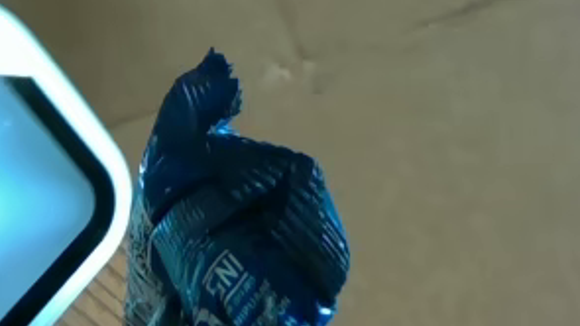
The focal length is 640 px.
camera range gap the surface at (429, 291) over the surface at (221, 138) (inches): 7.6
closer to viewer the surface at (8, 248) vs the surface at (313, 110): surface at (8, 248)
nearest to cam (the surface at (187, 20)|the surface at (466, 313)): surface at (187, 20)
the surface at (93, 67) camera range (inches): 9.8
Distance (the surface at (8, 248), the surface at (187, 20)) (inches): 4.0
